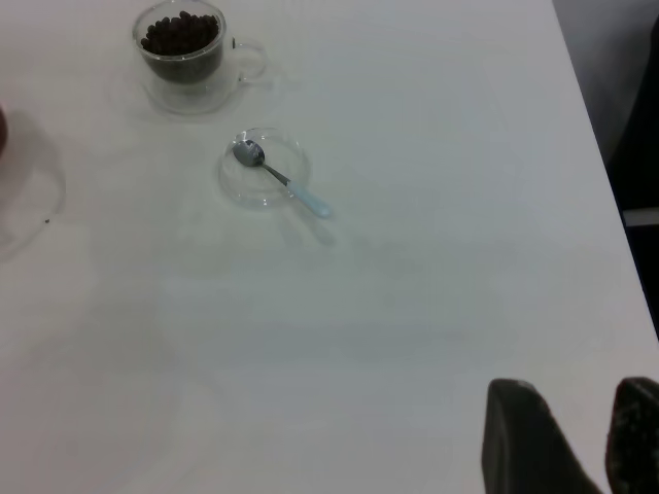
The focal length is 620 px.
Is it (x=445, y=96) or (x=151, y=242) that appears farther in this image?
(x=445, y=96)

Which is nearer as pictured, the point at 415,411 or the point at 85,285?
the point at 415,411

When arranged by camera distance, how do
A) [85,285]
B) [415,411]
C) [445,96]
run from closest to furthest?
[415,411] < [85,285] < [445,96]

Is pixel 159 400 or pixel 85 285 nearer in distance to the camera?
pixel 159 400

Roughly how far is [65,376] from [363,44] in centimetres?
44.0

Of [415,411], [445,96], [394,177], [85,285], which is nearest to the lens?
[415,411]

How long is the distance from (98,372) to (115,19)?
0.410 m

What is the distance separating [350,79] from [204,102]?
15.0 cm

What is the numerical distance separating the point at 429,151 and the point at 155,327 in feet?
0.973

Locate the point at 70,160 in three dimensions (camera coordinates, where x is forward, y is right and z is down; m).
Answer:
(0.591, -0.238, -0.088)

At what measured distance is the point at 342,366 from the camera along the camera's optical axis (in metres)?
0.485

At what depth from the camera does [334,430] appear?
1.507 ft

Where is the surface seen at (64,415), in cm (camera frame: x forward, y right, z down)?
(46.6, -19.2, 11.9)

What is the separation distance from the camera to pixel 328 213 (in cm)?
55.9

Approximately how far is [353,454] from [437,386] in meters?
0.082

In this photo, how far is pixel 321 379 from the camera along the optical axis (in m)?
0.480

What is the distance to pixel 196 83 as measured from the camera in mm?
610

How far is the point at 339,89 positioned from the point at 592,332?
1.093 feet

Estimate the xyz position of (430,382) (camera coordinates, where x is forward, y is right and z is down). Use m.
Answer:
(0.478, 0.080, 0.098)

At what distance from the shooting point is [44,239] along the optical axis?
0.545 meters

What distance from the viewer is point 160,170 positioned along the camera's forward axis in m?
0.584

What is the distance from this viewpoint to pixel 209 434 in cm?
45.8

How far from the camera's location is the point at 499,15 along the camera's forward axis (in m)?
0.695
